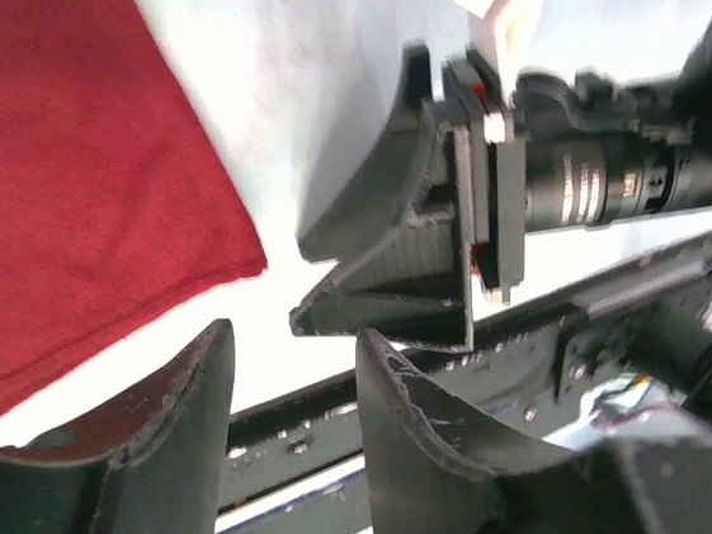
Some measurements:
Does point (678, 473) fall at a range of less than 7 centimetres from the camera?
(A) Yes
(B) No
A

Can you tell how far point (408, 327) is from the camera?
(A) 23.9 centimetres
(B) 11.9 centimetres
A

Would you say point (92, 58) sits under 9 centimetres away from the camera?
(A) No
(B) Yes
A

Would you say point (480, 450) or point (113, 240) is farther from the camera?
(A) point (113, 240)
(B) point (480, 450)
A

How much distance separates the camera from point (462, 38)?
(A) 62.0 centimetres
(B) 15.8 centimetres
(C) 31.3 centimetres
C

